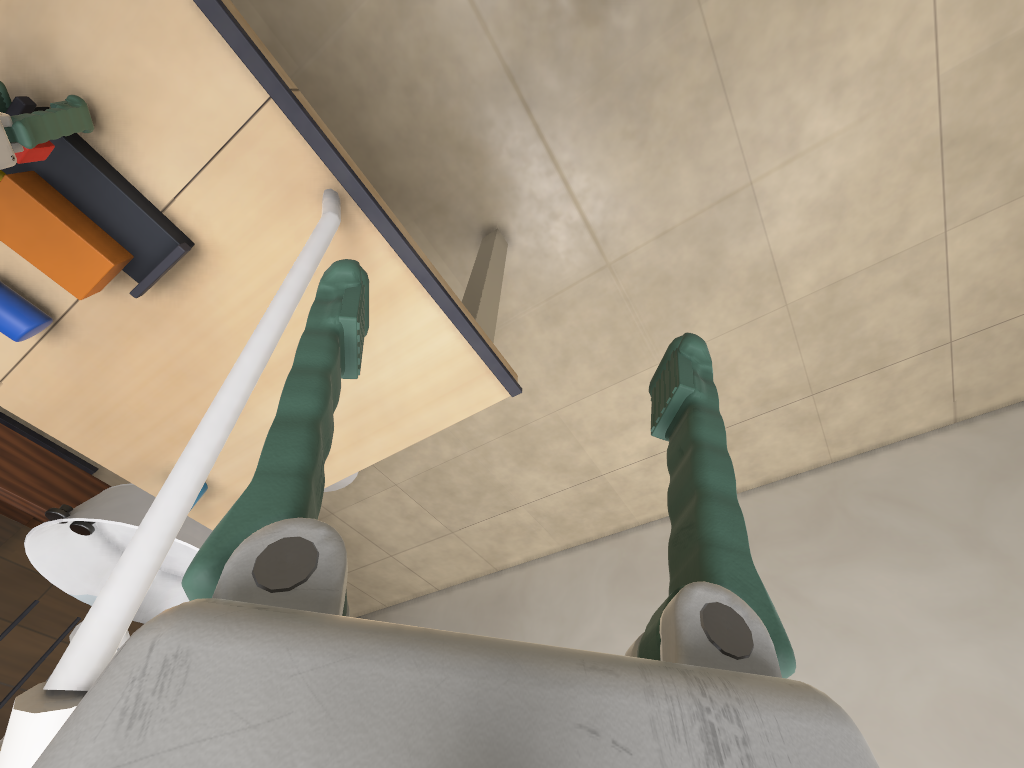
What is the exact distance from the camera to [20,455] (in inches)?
42.57

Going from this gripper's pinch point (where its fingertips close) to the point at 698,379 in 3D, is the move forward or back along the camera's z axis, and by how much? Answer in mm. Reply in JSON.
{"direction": "back", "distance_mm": 27}

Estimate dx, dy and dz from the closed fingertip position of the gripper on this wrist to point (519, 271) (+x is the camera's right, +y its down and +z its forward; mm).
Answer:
(22, -350, 1175)

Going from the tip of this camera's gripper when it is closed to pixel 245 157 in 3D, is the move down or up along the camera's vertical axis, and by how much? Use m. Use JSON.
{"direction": "up", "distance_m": 0.242}

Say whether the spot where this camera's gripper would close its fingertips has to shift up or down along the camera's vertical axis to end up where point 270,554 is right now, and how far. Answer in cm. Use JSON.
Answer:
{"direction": "down", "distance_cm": 5.0}

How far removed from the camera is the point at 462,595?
2439mm

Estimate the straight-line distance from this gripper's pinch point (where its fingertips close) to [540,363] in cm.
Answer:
138.7

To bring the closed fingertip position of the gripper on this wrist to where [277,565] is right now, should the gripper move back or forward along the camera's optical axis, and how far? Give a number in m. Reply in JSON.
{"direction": "back", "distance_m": 0.111}

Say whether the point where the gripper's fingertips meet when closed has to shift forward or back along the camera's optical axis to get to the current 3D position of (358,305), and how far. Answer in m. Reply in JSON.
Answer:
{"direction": "back", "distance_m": 0.036}

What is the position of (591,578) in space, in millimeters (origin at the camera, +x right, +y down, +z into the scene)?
(401, 982, 2053)

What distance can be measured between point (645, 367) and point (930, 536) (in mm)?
1155

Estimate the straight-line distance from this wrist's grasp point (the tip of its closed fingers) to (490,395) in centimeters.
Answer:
49.5

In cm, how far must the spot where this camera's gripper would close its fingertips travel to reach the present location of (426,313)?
43.6

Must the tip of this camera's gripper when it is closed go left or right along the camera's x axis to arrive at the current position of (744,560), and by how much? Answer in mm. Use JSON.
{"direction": "right", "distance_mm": 48}

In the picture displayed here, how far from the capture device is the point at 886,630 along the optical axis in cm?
134.0

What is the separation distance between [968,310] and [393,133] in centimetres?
193.8

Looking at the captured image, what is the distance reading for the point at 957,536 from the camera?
4.613 feet

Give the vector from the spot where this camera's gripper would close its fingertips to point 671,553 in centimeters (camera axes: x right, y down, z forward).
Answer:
(3.9, 6.8, -6.8)

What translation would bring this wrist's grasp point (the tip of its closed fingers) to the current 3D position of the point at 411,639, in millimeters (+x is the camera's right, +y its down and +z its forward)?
(-16, 56, -123)
